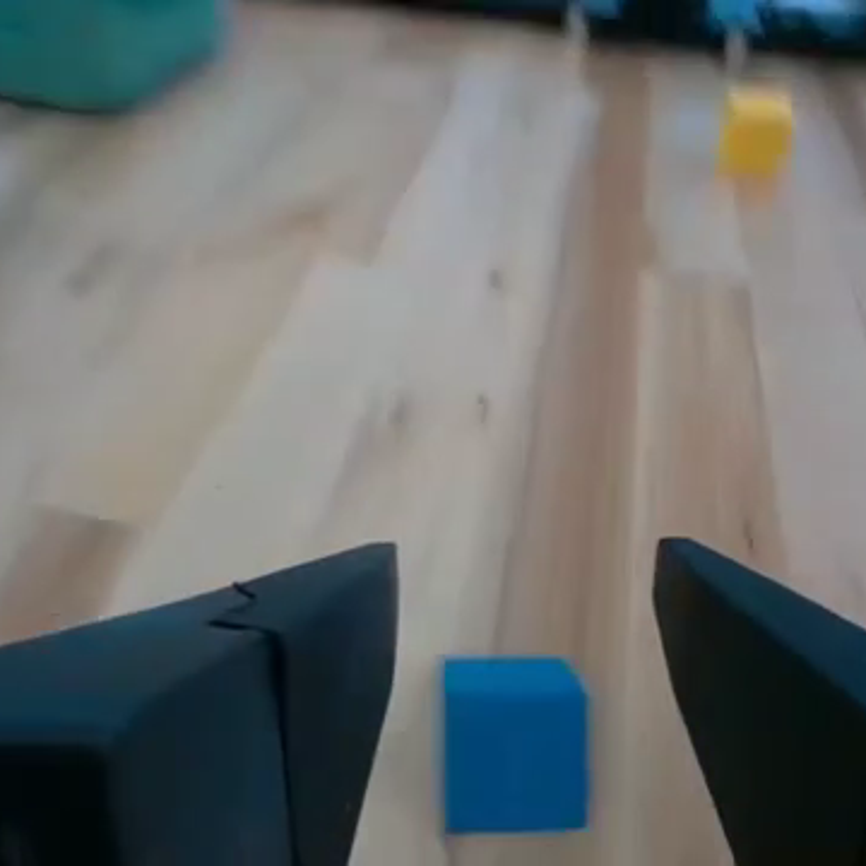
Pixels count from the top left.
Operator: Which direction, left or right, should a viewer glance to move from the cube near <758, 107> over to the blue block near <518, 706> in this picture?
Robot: Left.
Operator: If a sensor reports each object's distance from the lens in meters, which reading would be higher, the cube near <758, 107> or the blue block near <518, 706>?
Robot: The cube.
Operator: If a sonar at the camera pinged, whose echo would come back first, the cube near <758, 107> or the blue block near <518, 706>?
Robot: The blue block.
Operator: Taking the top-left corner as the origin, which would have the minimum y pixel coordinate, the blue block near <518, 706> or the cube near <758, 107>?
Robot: The cube.
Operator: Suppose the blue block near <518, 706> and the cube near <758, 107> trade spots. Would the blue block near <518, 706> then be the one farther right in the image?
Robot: Yes.
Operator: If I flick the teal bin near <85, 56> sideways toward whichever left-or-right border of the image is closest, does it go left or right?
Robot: Left.
